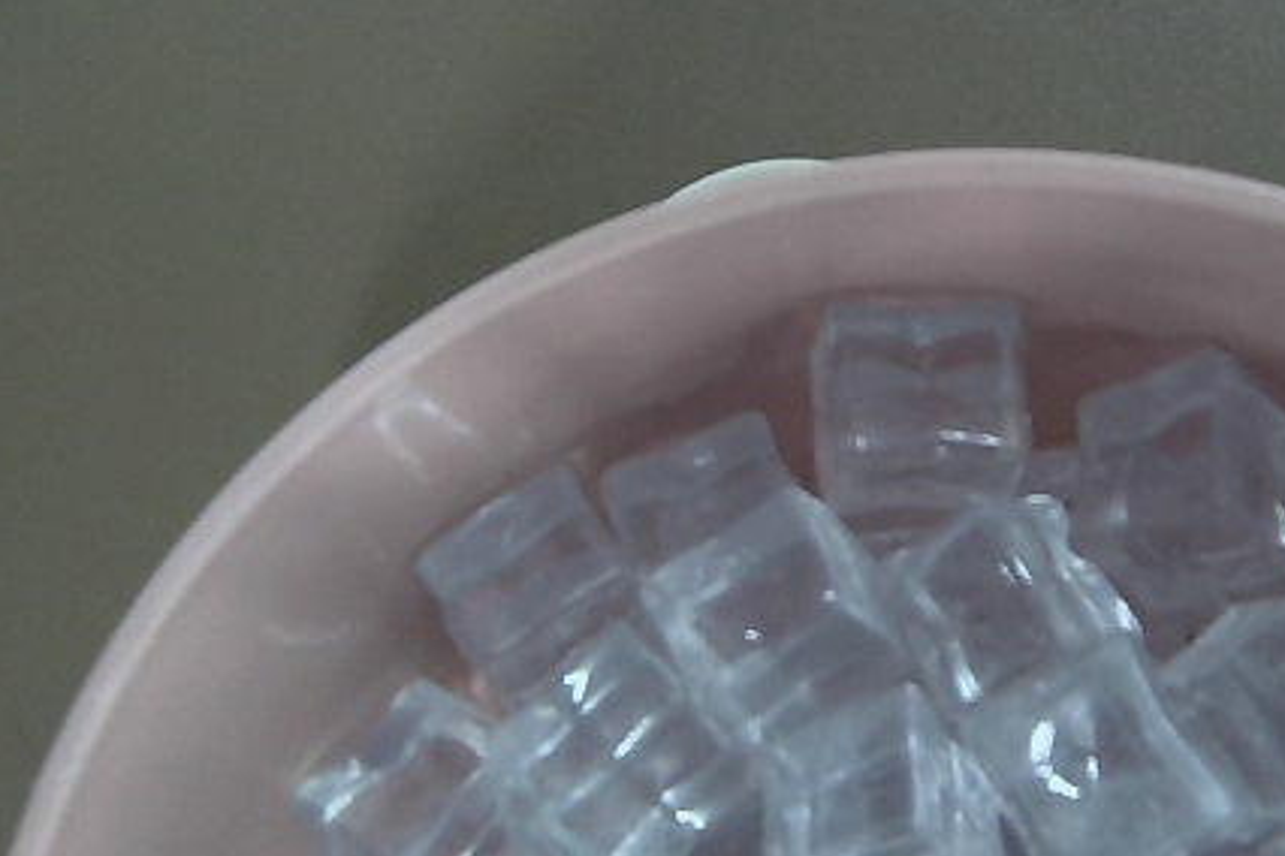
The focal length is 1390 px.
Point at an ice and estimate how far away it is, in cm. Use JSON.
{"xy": [526, 574], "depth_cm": 17.7}
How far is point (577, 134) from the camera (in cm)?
24.5
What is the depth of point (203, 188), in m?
0.251
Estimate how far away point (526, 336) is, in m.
0.148
